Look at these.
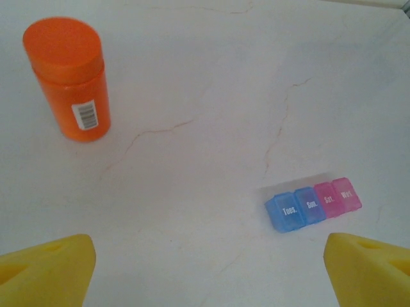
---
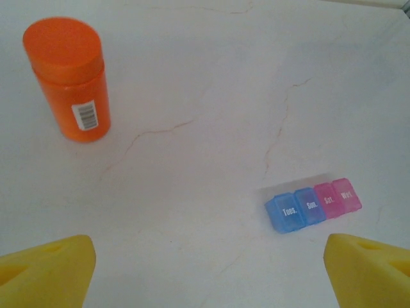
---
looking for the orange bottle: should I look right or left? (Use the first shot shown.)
Left.
